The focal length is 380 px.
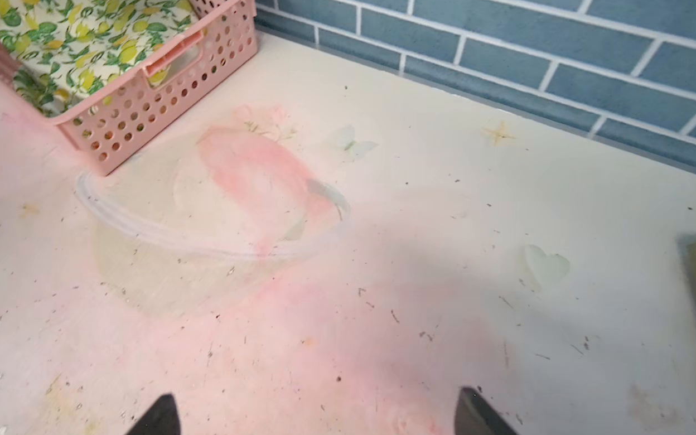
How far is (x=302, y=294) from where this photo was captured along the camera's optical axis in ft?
0.998

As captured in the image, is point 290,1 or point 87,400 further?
point 290,1

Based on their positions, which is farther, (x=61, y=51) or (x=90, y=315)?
(x=61, y=51)

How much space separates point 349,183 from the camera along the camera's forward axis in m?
0.360

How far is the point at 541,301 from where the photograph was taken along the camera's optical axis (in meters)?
0.308

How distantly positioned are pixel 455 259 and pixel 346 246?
90 millimetres

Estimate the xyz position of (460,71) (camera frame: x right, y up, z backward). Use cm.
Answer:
(12.7, 15.8, -44.0)

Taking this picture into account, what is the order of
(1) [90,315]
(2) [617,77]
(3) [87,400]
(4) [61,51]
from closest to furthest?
1. (3) [87,400]
2. (1) [90,315]
3. (2) [617,77]
4. (4) [61,51]

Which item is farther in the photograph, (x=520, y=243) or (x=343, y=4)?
(x=343, y=4)

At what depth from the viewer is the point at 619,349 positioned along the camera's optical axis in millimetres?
292

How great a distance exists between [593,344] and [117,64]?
1.634 feet

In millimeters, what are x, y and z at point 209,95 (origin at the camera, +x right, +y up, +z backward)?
(-163, 134, -422)

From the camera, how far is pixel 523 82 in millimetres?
418

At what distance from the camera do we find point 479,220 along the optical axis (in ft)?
1.127

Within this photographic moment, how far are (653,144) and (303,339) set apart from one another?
0.389m

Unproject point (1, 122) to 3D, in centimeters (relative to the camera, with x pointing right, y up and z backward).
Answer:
(-40.6, 10.3, -39.6)

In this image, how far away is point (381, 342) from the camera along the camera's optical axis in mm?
288

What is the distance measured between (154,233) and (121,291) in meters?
0.053

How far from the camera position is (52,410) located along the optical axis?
0.254m

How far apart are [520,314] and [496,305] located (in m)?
0.017

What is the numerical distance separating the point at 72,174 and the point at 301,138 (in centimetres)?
24.0

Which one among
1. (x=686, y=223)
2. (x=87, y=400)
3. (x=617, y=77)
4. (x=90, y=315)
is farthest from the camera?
(x=617, y=77)

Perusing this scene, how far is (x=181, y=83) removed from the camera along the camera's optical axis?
37.7cm
